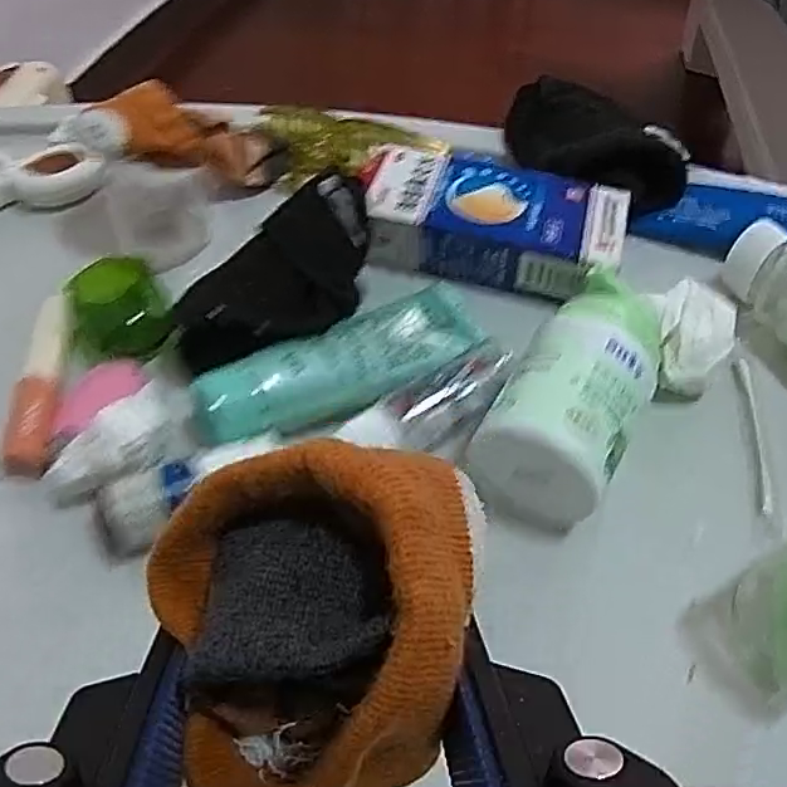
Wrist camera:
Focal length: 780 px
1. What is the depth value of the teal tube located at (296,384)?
26.6 cm
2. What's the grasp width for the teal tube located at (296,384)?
2.9 cm
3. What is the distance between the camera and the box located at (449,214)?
30.5 cm
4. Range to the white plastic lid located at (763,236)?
27.9 cm
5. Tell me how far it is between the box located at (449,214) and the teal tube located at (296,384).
10.3 cm
